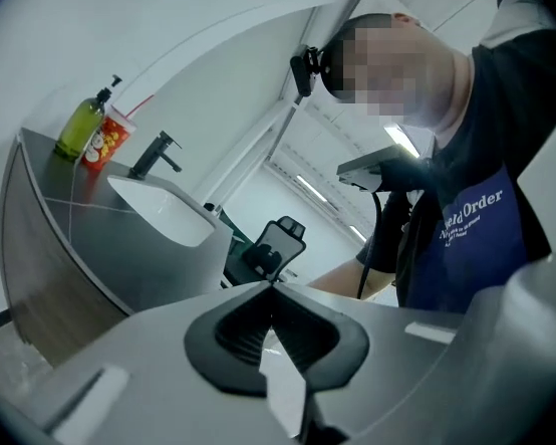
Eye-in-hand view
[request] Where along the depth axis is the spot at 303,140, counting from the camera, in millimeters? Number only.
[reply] 2855
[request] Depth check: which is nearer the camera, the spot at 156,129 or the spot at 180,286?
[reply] spot at 180,286
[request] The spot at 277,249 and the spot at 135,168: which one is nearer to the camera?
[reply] spot at 135,168
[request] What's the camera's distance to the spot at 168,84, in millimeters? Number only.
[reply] 387
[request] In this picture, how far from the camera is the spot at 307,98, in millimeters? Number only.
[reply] 1659
